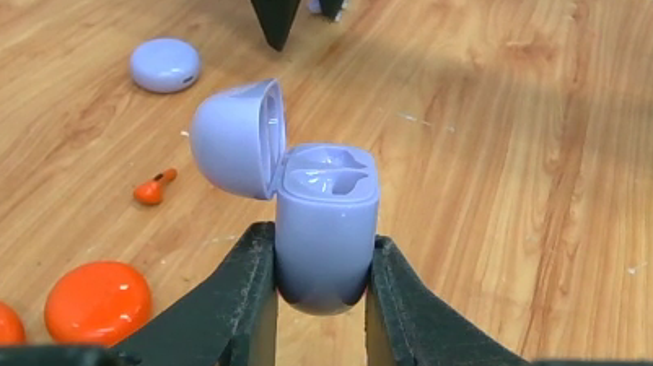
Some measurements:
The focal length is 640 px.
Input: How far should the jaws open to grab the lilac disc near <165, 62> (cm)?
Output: 4.7 centimeters
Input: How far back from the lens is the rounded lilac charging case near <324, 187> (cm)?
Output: 12.5 centimeters
